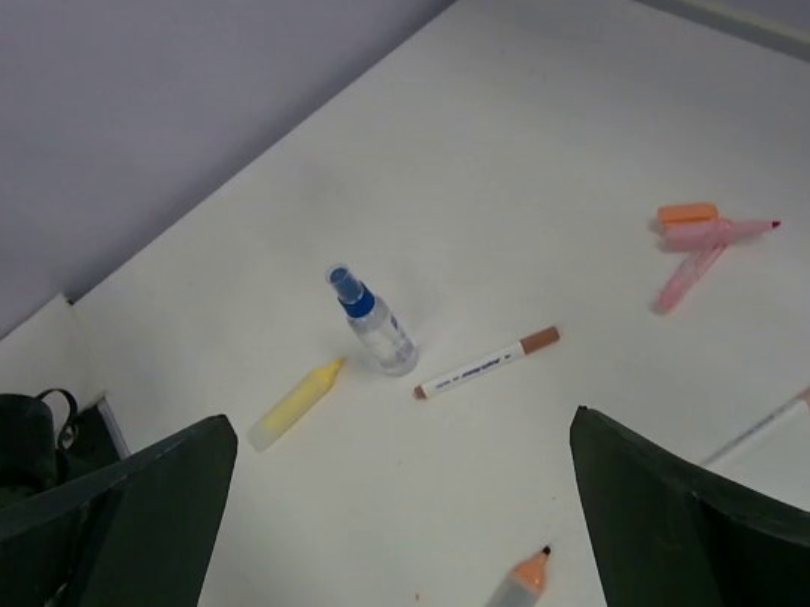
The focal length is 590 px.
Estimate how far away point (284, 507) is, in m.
0.463
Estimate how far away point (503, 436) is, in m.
0.435
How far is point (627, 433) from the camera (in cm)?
12.4
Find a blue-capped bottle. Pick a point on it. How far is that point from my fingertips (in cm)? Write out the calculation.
Where the fingertips would meet: pixel (401, 425), depth: about 14.9 cm
Blue-capped bottle: pixel (370, 318), depth: about 41.7 cm
Ahead = object depth - fingertip depth = 41.7 - 14.9 = 26.8 cm
Right of the fingertips: about -3.1 cm
Down from the fingertips: about -4.1 cm
Total distance = sqrt(ahead^2 + right^2 + down^2) = sqrt(26.8^2 + (-3.1)^2 + (-4.1)^2) = 27.3 cm
